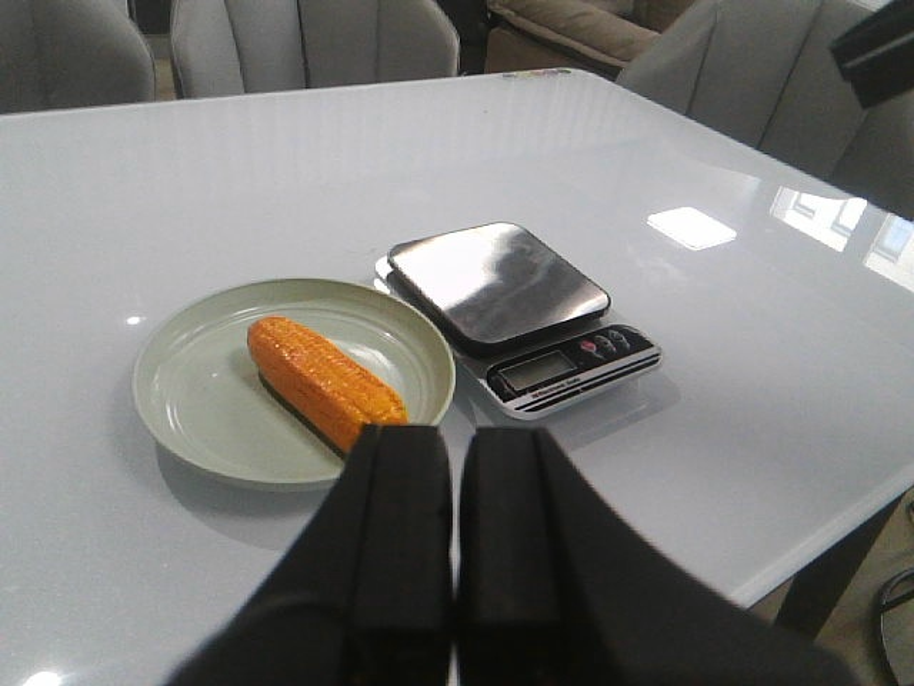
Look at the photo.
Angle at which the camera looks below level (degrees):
38
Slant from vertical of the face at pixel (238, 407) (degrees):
87
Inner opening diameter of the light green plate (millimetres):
184
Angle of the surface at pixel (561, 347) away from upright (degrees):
86
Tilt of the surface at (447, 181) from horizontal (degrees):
0
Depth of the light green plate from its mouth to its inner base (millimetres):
20
